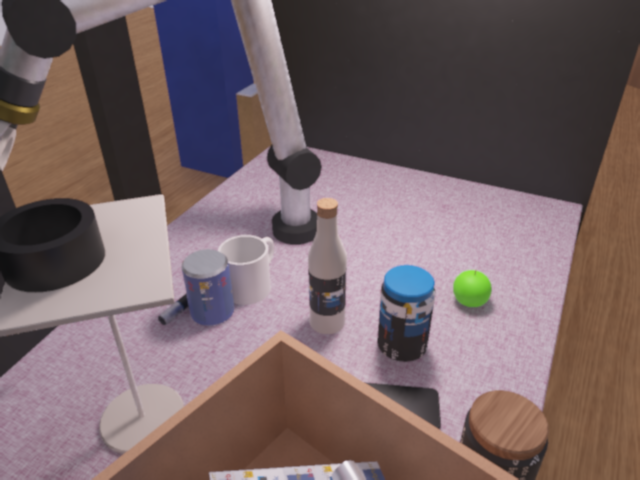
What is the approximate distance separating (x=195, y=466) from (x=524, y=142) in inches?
37.39

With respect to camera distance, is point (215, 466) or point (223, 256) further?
point (223, 256)

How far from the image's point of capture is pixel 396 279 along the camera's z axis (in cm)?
78.8

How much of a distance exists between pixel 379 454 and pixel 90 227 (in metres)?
0.397

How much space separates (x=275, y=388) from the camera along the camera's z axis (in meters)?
0.675

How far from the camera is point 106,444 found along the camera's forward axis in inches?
28.25

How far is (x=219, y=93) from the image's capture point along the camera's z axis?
2.503 metres

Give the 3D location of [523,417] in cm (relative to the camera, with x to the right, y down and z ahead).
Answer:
(21.6, 18.8, 57.7)

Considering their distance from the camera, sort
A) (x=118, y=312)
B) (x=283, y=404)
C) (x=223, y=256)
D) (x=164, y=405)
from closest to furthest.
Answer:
(x=118, y=312)
(x=283, y=404)
(x=164, y=405)
(x=223, y=256)

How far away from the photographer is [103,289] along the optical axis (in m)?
0.539

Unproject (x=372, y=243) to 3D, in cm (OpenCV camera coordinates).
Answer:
(10.5, 0.7, 109.4)

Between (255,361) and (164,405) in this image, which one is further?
(164,405)

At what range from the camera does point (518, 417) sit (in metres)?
0.577

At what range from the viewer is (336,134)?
1396mm

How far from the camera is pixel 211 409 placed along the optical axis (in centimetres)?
58.6

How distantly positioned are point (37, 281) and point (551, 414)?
4.901 feet

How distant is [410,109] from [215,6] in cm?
136.9
